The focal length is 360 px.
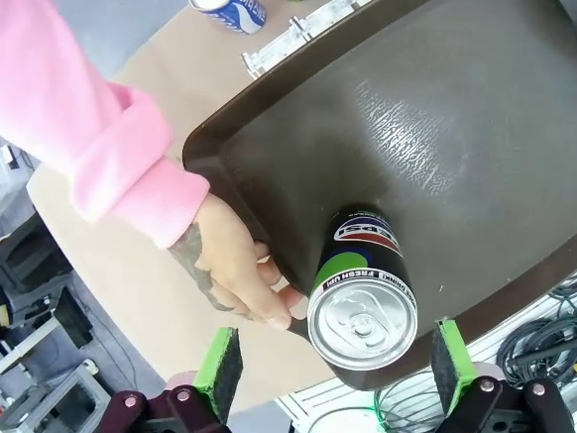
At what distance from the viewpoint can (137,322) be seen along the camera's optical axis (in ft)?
1.953

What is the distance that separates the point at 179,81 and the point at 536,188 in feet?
1.469

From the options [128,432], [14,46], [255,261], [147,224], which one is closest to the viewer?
[128,432]

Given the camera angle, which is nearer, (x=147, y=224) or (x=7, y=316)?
(x=147, y=224)

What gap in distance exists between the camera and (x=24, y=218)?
5.545 feet

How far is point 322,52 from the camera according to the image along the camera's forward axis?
25.2 cm

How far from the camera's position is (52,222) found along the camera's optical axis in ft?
1.861

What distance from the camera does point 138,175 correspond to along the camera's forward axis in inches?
8.78

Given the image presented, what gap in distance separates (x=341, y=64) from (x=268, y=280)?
0.192 metres

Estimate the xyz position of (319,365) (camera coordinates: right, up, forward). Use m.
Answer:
(0.052, -0.244, 0.555)

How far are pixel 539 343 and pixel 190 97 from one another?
0.813 meters

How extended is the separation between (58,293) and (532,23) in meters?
2.195

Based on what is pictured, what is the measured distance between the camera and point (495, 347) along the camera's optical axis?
657 mm

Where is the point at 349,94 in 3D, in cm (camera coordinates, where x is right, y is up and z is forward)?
(4.9, 9.7, 27.1)

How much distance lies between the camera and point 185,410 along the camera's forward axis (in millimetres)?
89

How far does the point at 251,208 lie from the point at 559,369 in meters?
0.827

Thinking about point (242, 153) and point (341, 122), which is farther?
point (242, 153)

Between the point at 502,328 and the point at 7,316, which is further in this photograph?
the point at 7,316

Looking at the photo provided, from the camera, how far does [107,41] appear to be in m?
1.338

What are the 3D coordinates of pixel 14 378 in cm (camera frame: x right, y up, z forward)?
(-239.9, -140.9, 224.7)

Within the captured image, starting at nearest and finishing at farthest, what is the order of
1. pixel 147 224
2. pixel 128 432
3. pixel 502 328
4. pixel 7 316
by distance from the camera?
pixel 128 432 → pixel 147 224 → pixel 502 328 → pixel 7 316

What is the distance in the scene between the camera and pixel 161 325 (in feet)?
1.924

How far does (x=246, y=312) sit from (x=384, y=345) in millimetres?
133
